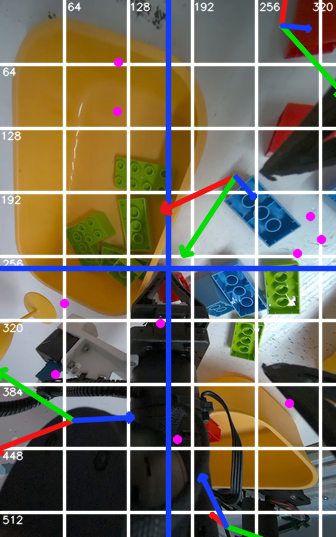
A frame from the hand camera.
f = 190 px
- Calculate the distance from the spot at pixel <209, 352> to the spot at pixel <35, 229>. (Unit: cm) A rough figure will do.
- 29 centimeters
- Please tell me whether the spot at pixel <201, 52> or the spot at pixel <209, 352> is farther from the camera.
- the spot at pixel <209, 352>
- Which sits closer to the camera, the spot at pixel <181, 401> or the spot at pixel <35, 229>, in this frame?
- the spot at pixel <181, 401>
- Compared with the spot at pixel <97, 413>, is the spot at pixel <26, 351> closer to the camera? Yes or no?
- no
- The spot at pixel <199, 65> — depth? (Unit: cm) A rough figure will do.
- 17 centimeters
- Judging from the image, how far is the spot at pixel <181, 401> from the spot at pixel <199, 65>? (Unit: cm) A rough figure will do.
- 28 centimeters
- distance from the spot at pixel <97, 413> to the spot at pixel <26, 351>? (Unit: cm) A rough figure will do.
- 51 centimeters
